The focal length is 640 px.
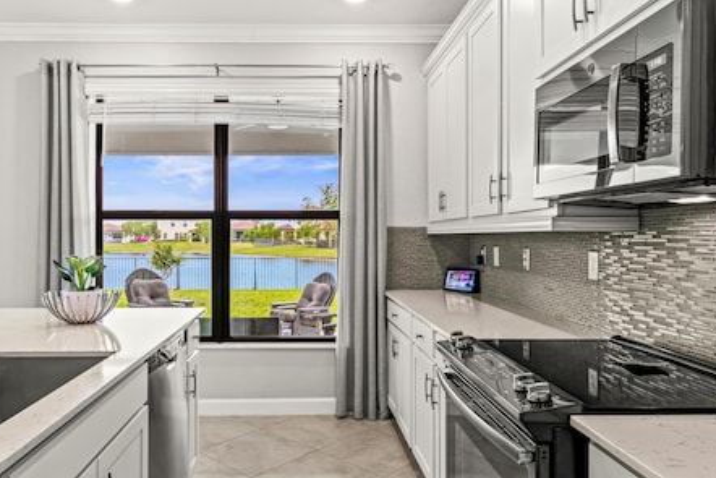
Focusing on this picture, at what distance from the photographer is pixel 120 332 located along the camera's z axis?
229 centimetres

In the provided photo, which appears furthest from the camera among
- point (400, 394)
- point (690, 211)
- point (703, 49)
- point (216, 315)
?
point (216, 315)

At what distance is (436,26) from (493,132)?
1676mm

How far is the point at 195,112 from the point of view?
166 inches

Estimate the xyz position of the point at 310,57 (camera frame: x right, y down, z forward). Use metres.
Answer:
(-0.33, -1.23, 4.28)

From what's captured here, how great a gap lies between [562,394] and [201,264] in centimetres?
324

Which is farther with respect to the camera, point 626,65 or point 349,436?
point 349,436

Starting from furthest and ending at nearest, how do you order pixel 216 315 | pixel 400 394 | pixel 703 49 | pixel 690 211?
pixel 216 315
pixel 400 394
pixel 690 211
pixel 703 49

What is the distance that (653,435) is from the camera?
50.4 inches

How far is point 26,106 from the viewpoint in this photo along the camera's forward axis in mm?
4089

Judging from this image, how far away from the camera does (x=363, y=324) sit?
4.21m

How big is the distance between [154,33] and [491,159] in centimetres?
251

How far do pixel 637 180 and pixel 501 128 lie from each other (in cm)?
132

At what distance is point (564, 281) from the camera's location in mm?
2895

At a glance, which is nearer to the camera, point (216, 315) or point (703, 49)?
point (703, 49)

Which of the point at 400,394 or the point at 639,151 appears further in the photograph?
the point at 400,394

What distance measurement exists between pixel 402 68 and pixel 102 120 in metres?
2.05

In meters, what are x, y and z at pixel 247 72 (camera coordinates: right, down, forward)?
(-0.75, -1.13, 4.23)

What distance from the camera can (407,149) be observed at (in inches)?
172

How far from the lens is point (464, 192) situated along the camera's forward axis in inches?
133

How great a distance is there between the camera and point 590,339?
2.42 meters

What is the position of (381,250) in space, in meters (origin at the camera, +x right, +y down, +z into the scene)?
(0.15, 0.07, 4.20)

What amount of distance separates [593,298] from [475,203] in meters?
0.79
